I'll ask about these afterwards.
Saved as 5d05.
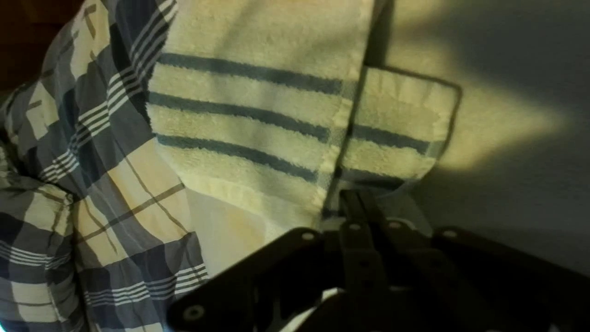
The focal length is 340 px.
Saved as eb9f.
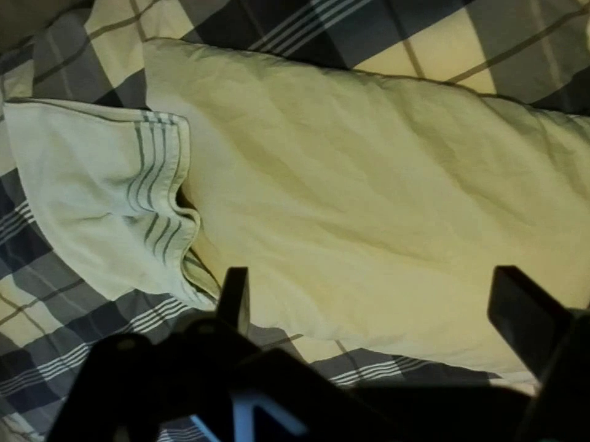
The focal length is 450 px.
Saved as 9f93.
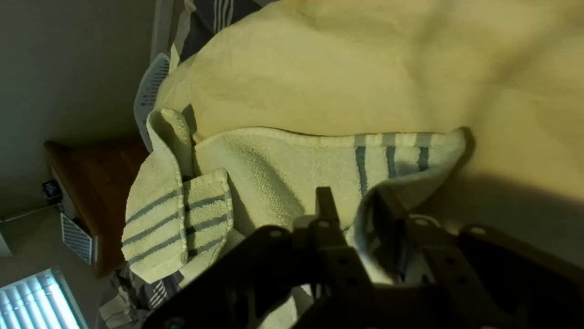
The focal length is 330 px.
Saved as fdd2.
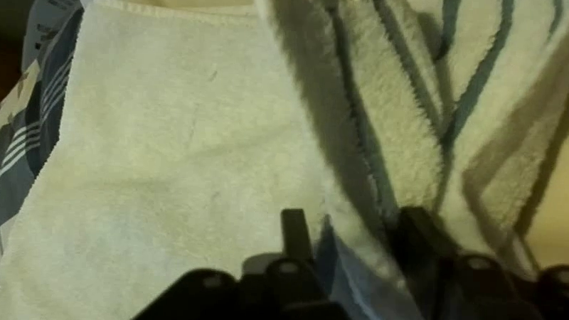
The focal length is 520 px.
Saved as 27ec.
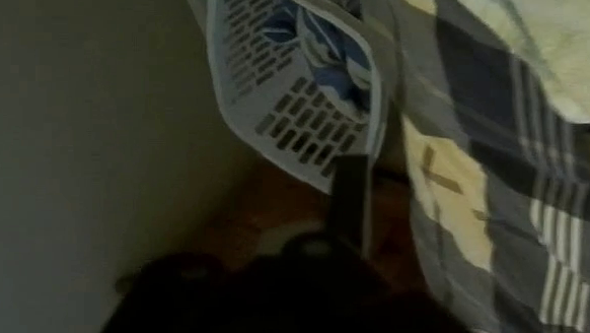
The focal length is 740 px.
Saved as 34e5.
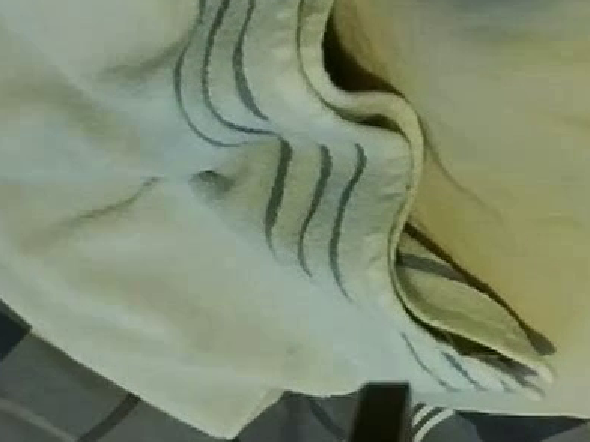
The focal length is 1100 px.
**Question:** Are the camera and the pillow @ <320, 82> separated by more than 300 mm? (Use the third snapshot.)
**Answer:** No.

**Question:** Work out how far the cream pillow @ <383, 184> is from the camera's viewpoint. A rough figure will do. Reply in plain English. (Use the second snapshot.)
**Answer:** Measured from the camera, the cream pillow @ <383, 184> is 597 mm away.

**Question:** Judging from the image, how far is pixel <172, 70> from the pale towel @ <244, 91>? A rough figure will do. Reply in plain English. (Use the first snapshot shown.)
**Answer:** Going straight from pixel <172, 70> to the pale towel @ <244, 91> covers 50 mm.

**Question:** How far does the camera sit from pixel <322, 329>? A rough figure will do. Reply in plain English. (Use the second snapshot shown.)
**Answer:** The scene depth at pixel <322, 329> is 720 mm.

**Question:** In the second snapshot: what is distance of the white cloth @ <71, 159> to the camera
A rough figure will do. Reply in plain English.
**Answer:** The distance between the lens and the white cloth @ <71, 159> is 713 mm.

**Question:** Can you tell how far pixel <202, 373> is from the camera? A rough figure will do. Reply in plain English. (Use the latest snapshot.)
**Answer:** The camera sees pixel <202, 373> at a depth of 705 mm.

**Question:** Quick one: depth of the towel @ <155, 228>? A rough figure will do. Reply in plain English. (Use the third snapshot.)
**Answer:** Relative to the camera, the towel @ <155, 228> sits at a depth of 355 mm.

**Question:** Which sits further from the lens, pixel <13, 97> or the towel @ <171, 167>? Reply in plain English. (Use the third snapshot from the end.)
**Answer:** Looking at the towel @ <171, 167> and pixel <13, 97>, the one further back is pixel <13, 97>.

